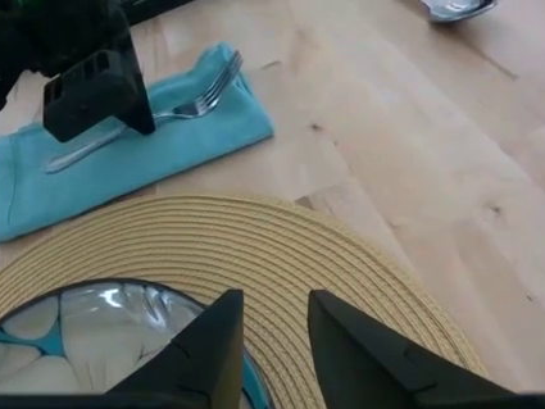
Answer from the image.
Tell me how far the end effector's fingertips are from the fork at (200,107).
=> 27 centimeters
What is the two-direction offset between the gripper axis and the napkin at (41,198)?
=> 17 centimeters left / 3 centimeters down
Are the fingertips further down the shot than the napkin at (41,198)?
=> yes
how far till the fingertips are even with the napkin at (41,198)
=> 22 centimeters
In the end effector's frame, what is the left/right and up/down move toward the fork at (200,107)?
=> 4 centimeters left / 3 centimeters up
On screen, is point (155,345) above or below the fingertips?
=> below
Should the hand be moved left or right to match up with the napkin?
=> left
